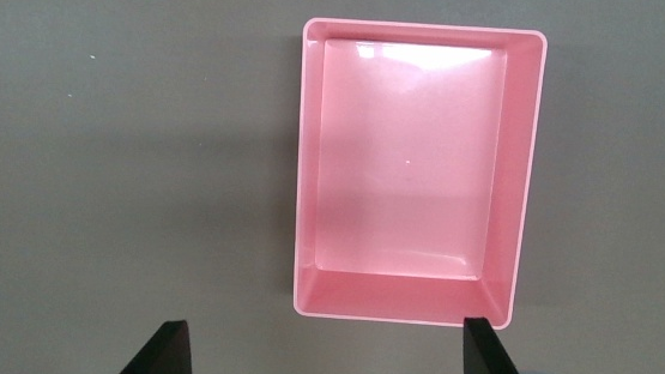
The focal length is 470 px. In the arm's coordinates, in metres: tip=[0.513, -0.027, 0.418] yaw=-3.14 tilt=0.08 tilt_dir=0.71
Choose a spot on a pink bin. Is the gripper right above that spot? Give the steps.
Pink bin: pixel (417, 126)
Spot straight below the gripper: (366, 148)
Error right in the picture ≈ 0.062 m
Error up in the picture ≈ 0.027 m
Picture right, in the arm's axes = (cos(yaw), sin(yaw)) = (cos(-3.14), sin(-3.14)) = (-1.000, -0.002)
Picture up, in the arm's axes = (-sin(yaw), cos(yaw)) = (0.002, -1.000)
Move = error right × picture right + error up × picture up = 0.062 × (-1.000, -0.002) + 0.027 × (0.002, -1.000) = (-0.062, -0.027) m
New position = tip + move = (0.513, -0.027) + (-0.062, -0.027) = (0.451, -0.054) m
Distance to move = √((-0.062)² + (-0.027)²) = 0.068 m
Lined up (within 0.02 m)? 0.068 ≥ 0.02, so no
